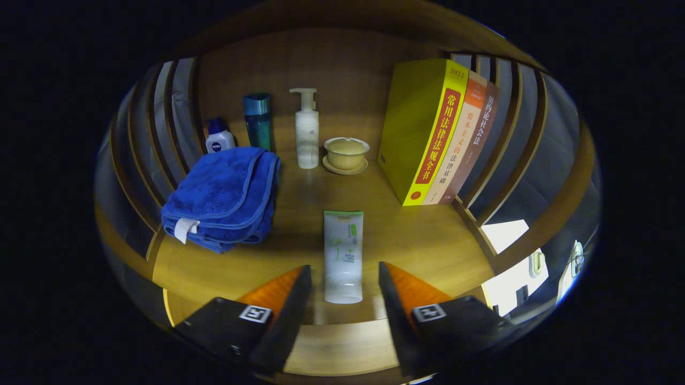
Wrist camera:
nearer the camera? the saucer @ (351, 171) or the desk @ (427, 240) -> The desk.
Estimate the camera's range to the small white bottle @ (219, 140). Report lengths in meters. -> About 0.263 m.
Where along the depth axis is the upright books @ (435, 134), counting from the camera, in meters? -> About 0.189 m.
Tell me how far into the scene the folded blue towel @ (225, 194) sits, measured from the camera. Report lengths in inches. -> About 7.2 in.
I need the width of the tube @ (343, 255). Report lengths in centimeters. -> About 4.0 cm.
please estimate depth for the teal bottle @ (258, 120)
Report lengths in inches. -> About 10.2 in.
